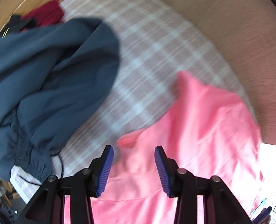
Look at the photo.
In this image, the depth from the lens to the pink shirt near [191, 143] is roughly 164 mm.
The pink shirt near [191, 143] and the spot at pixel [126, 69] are 146 mm apart.
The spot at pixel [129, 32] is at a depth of 169 mm.
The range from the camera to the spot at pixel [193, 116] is 165 mm.
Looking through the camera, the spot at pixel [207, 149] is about 165 mm away.
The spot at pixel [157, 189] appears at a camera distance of 163 mm.
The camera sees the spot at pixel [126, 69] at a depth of 169 mm.
